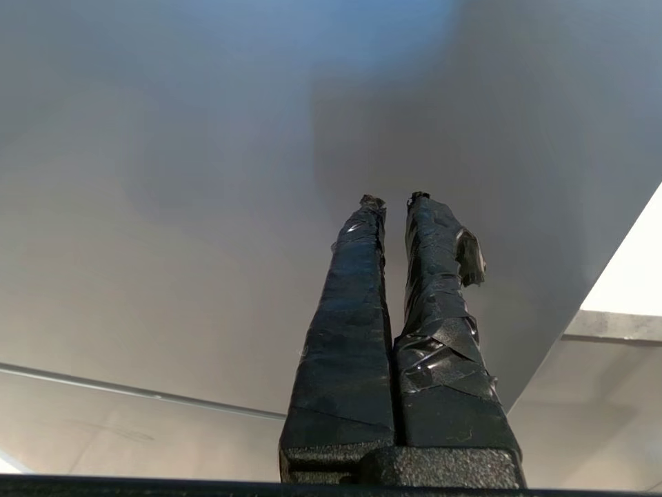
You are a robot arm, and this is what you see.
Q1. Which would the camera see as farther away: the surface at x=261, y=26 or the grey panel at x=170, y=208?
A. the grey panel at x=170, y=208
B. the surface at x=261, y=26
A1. A. the grey panel at x=170, y=208

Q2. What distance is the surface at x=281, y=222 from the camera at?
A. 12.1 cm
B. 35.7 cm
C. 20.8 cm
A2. C. 20.8 cm

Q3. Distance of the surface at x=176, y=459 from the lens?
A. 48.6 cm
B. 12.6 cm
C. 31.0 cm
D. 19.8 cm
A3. A. 48.6 cm

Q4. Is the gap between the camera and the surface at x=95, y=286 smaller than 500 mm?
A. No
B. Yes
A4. B. Yes

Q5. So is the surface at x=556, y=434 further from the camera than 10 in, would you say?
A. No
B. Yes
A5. B. Yes

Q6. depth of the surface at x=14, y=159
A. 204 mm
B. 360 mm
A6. A. 204 mm

